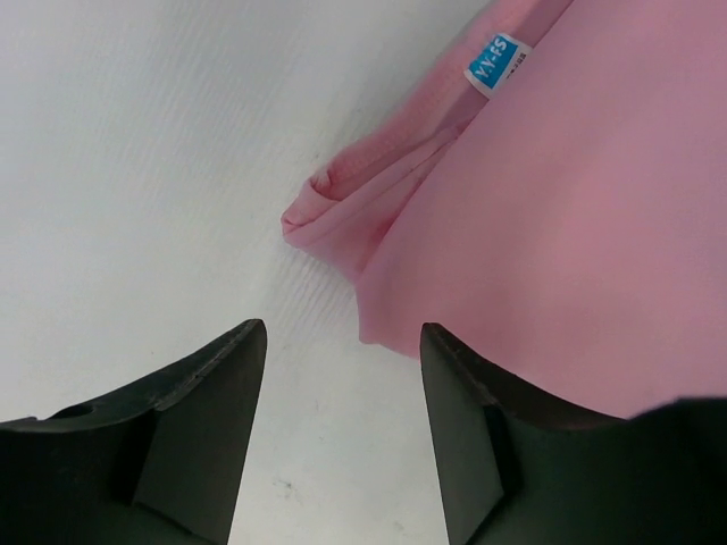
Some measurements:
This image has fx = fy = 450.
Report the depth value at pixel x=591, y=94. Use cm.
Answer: 17.0 cm from the camera.
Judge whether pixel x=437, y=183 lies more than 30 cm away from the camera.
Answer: No.
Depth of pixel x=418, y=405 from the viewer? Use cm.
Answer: 24.5 cm.
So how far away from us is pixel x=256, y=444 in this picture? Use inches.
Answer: About 10.4 in from the camera.
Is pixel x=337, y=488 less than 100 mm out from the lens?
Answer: No.
